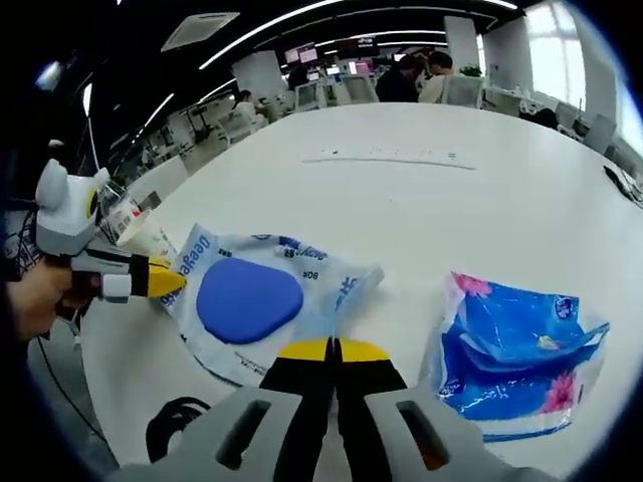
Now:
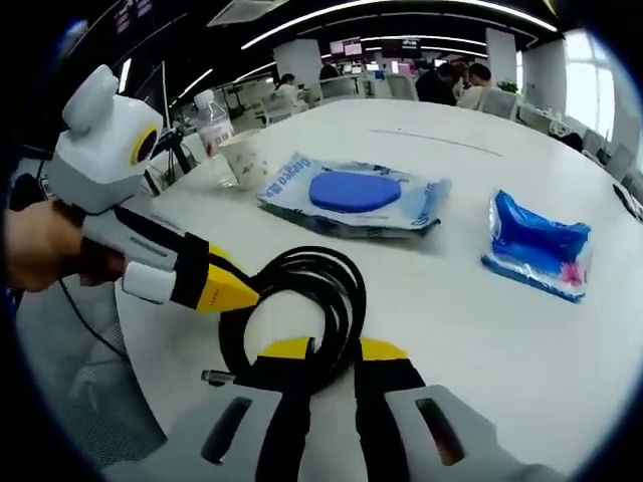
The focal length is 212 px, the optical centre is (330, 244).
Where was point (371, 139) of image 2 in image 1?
[298, 176]
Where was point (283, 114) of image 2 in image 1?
[242, 134]
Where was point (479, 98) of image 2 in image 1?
[442, 88]
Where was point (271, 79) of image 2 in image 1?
[233, 96]
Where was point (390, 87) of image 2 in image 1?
[348, 90]
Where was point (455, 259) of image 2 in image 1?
hidden
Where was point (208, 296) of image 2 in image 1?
moved
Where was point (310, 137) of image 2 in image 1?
[237, 179]
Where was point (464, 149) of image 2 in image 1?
[423, 170]
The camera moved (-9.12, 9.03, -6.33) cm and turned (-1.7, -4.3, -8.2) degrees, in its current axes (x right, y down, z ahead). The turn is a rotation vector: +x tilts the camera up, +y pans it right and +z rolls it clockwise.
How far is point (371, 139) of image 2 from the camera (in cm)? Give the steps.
Match in image 1: (298, 176)
Lens distortion: too large to triangulate
Depth ~ 38.3 cm
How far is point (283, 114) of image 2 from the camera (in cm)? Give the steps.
Match in image 1: (242, 134)
Lens distortion: too large to triangulate
Depth ~ 239.8 cm
